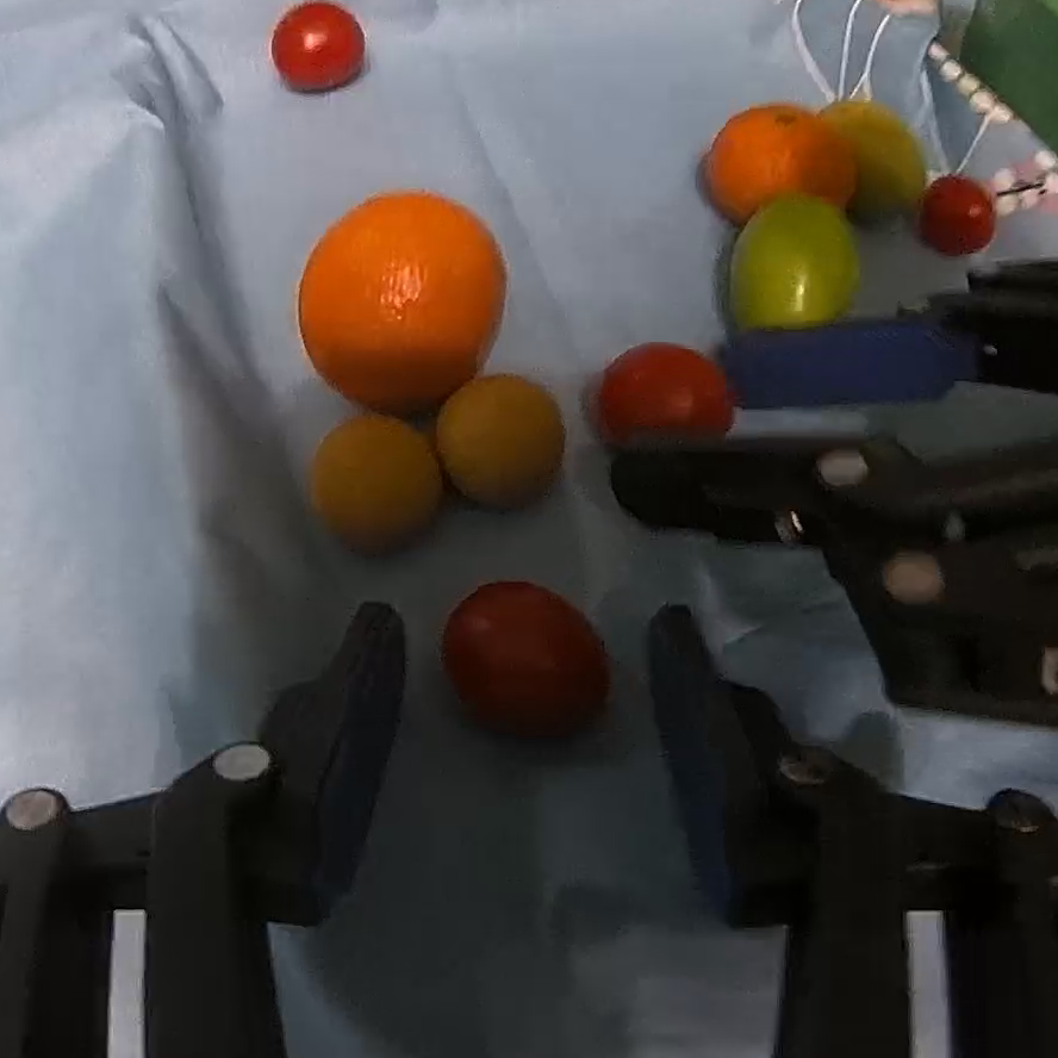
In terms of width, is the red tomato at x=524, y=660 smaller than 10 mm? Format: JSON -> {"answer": false}
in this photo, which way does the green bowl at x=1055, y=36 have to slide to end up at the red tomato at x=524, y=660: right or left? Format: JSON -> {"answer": "left"}
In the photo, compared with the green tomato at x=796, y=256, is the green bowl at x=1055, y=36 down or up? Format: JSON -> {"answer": "up"}
